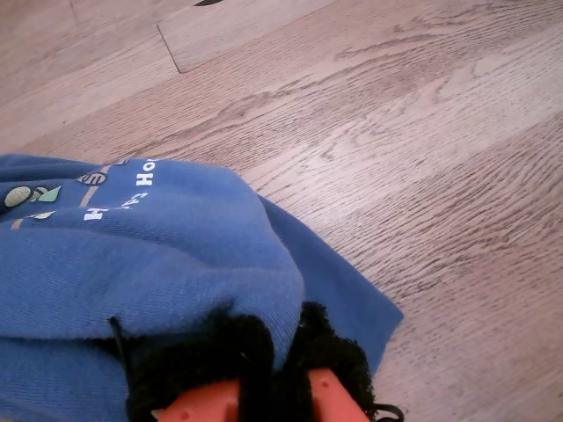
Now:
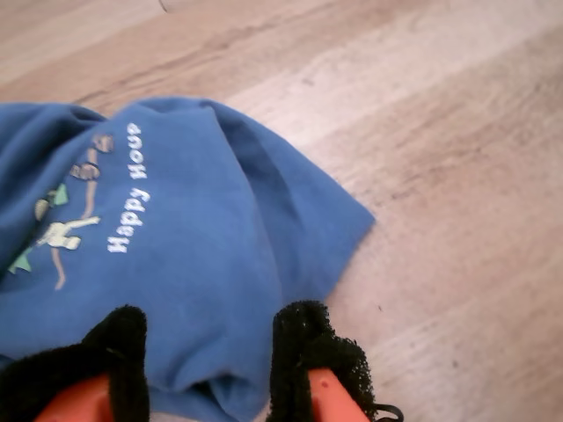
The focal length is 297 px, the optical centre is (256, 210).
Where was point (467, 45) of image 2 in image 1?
[492, 117]
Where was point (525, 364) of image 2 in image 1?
out of view
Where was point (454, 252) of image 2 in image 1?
[482, 351]
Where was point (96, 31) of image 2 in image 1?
[110, 93]
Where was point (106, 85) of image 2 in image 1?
[124, 154]
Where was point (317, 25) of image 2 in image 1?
[334, 92]
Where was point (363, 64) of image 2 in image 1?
[384, 137]
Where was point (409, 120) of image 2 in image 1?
[433, 201]
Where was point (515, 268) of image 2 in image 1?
[541, 368]
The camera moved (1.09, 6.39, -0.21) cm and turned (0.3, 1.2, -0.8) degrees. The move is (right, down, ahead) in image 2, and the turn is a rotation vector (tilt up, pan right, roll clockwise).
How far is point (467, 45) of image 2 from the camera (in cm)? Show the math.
Same point in image 1: (492, 117)
Lens distortion: small
Corrected for the turn = (492, 117) rotated by (-0.3, -1.2, 0.8) degrees = (483, 123)
Parallax in y = 123 - 45 = 78 px
Pixels from centre = 123 - 210 = -87 px
Depth = (focal length * move down - pixels from centre * move ahead) / parallax = (297 * 6.39 - (-87) * (-0.21)) / 78 = (1897.83 - 18.27) / 78 = 1879.56 / 78 = 24.1 cm
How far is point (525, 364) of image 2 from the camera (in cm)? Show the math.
Same point in image 1: out of view, so can't triangulate
Depth: about 16.1 cm
